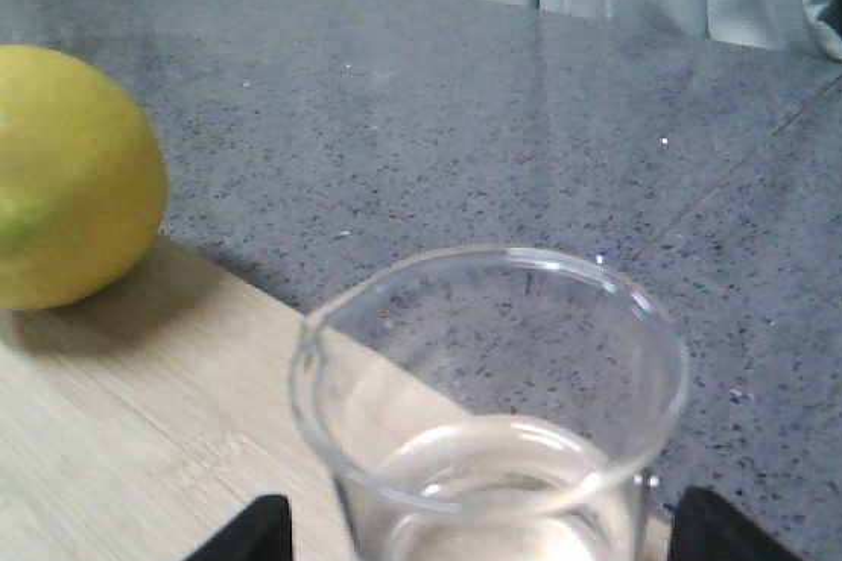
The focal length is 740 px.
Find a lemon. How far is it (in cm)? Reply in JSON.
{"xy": [82, 166], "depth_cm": 17.2}
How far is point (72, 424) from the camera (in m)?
0.168
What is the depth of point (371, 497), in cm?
14.6
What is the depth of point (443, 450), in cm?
15.9
